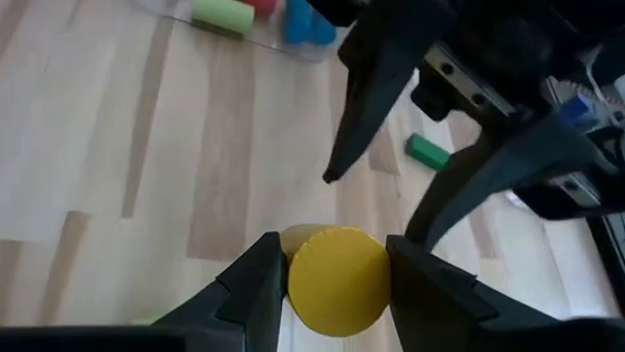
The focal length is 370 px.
what is the distance from camera to the spot at pixel (378, 202) minus the distance to the spot at pixel (528, 106)
Options: 127 mm | 220 mm
Answer: 220 mm
What depth does the camera see the spot at pixel (194, 170) at?
Options: 908 mm | 445 mm | 311 mm | 636 mm
Answer: 311 mm
what is distance of the spot at pixel (164, 68) to the camera
Options: 345 mm | 236 mm | 503 mm | 162 mm
Answer: 345 mm
Check: the spot at pixel (245, 33) nearer than 200 mm to camera?
Options: No | Yes
Answer: No
The spot at pixel (375, 14) is it farther from camera than the spot at pixel (269, 346)?
Options: No | Yes
Answer: Yes
